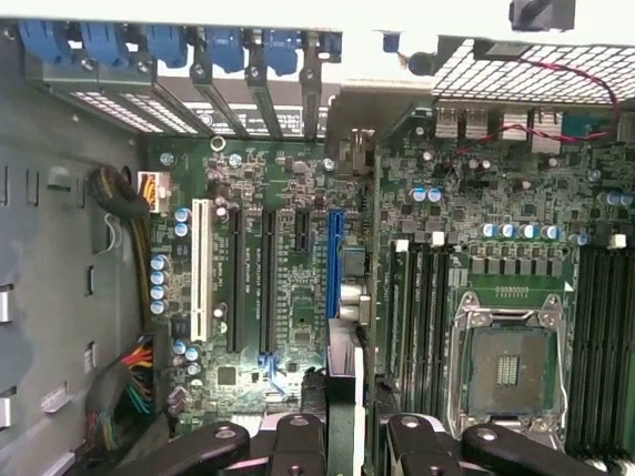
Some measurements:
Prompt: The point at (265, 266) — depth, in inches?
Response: 10.8 inches

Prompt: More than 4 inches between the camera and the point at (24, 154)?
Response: Yes

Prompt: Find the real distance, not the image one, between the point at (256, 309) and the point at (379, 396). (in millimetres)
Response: 157 millimetres

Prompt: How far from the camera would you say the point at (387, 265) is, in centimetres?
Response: 27.5 centimetres

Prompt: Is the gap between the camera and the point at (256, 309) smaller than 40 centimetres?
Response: Yes

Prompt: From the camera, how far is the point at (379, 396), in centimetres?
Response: 13.0 centimetres

